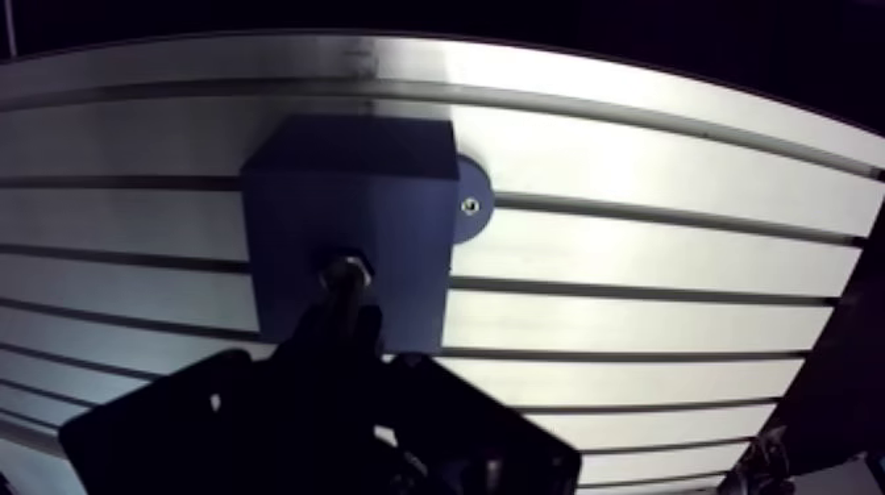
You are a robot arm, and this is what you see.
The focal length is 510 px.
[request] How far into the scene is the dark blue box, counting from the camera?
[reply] 163 millimetres
